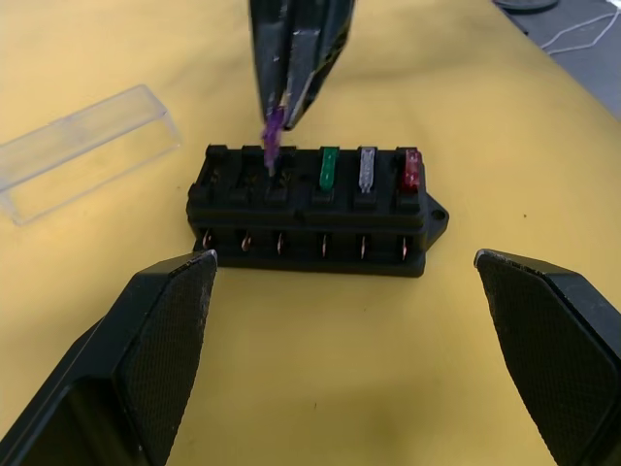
[request] Any idea how wide the small black fuse box is?
[reply] 4.9 cm
[request] Length of the small black fuse box?
[reply] 10.4 cm
[request] How far apart, point to point, are the red fuse at (410, 180) and the small black fuse box at (345, 211)?
[reply] 2.5 cm
